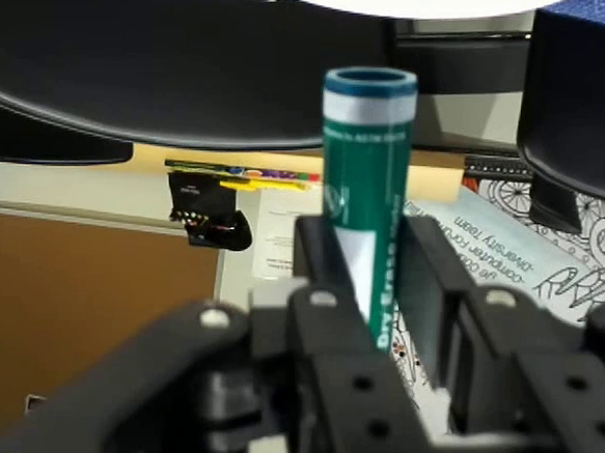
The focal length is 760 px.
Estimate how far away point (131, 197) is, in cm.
260.4
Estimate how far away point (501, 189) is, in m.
2.311
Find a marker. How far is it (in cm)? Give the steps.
Position in the image: (369, 169)
Opposite edges: (323, 202), (403, 210)
Apparent span = sqrt((403 - 323)^2 + (210 - 202)^2) = 80 px
True span: about 1.6 cm
Depth = focal length * true span / apparent span = 760 * 1.6 / 80 = 15.2 cm
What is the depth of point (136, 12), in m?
0.767
